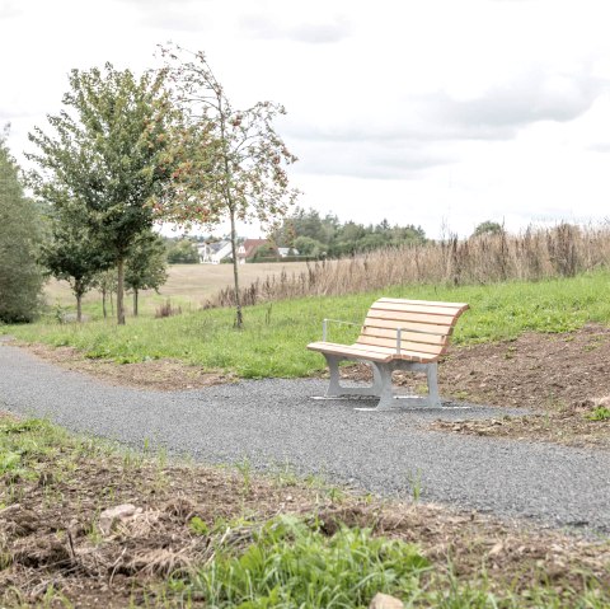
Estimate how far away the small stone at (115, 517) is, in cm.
480.5
